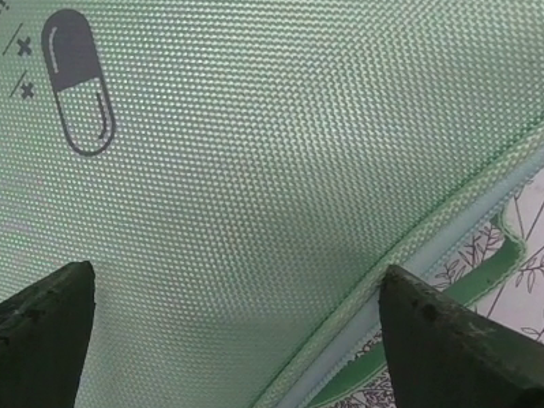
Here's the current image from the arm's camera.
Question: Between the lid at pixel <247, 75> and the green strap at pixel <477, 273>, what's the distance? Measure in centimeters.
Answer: The distance separating the lid at pixel <247, 75> and the green strap at pixel <477, 273> is roughly 13.3 centimetres.

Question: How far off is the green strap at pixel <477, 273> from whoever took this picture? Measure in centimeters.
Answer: From where the picture was taken, the green strap at pixel <477, 273> is about 23.0 centimetres away.

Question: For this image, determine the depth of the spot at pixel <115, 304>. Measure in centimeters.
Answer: The distance from the camera to the spot at pixel <115, 304> is 16.7 centimetres.

